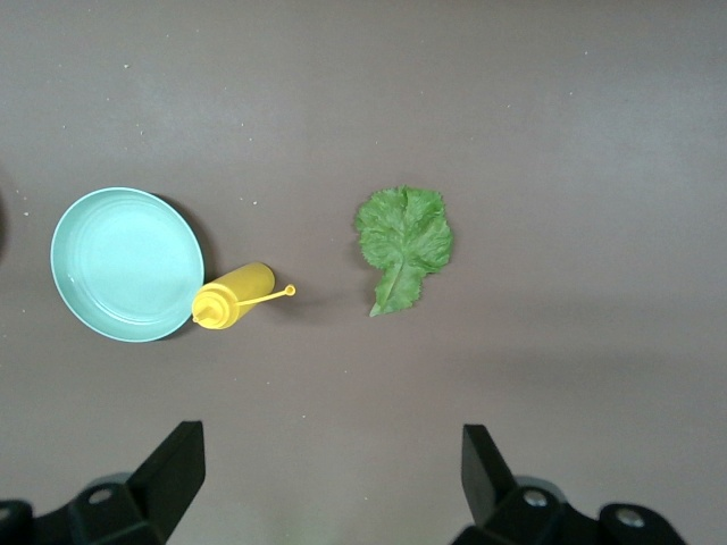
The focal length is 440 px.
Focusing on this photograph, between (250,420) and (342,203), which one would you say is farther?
(250,420)

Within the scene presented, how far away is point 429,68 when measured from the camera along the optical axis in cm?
51.5

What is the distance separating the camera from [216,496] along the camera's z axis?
2.089 ft

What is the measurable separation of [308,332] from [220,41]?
373 mm

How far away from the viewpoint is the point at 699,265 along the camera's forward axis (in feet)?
1.770

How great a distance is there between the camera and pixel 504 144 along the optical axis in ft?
1.726

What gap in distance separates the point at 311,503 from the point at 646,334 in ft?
1.679

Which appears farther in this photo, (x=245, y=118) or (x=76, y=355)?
(x=76, y=355)

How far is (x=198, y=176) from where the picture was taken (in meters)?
0.551

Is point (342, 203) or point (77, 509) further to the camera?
point (342, 203)

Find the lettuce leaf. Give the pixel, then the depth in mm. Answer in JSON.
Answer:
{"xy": [402, 243], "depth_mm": 539}

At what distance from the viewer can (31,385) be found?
61.8 cm

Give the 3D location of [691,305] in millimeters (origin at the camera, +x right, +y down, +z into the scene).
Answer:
(410, 40, 549)

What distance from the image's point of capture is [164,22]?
520 mm

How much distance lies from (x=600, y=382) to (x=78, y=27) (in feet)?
2.591

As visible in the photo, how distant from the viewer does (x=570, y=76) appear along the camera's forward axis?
508mm

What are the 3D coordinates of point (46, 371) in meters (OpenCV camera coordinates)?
(-0.451, 0.137, 0.613)

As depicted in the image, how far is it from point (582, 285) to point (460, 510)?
356 mm

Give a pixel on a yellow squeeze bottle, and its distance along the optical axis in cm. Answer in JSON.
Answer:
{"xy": [232, 298], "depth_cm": 43.5}
